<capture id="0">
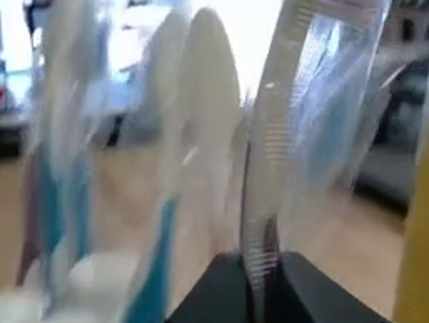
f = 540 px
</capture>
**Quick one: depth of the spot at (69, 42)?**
21.1 centimeters

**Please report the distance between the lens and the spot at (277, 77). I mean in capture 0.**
9.4 centimeters

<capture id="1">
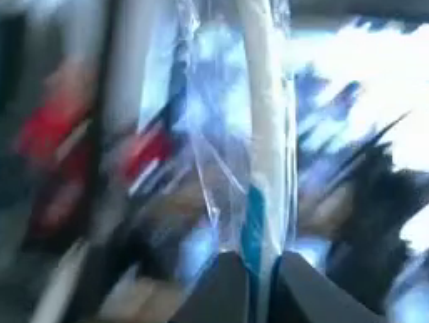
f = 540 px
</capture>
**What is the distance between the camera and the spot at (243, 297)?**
8.4 centimeters

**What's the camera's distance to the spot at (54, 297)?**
66.6 centimeters

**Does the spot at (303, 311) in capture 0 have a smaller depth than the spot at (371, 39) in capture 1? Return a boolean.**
true

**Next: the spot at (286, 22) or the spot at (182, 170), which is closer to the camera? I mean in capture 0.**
the spot at (286, 22)

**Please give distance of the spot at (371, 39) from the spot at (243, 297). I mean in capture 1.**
390.9 centimeters

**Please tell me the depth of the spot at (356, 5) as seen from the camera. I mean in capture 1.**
376.3 centimeters

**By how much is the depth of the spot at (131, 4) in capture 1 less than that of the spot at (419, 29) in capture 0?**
282.6 centimeters

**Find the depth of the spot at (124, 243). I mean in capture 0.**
39.3 centimeters

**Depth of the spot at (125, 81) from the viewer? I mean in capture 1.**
69.0 centimeters

